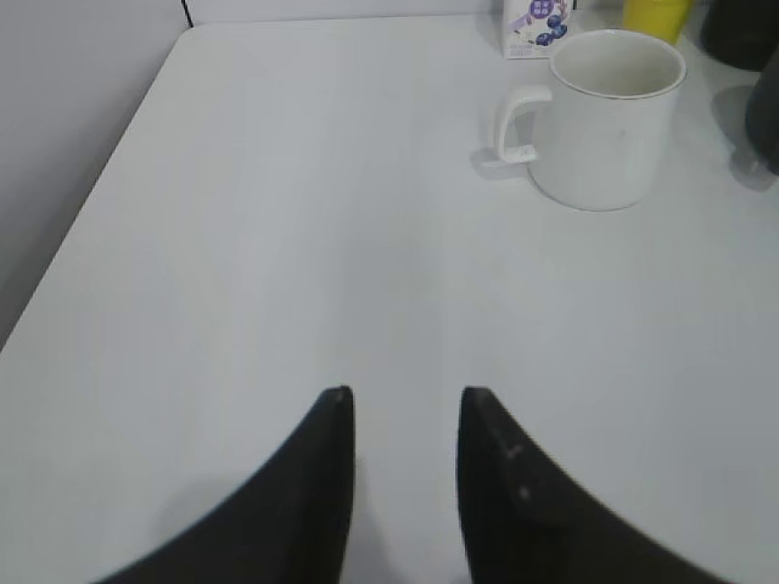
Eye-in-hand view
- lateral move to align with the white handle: Right by 0.084 metres.
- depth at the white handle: 0.380 metres.
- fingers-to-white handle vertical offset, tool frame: Up by 0.039 metres.
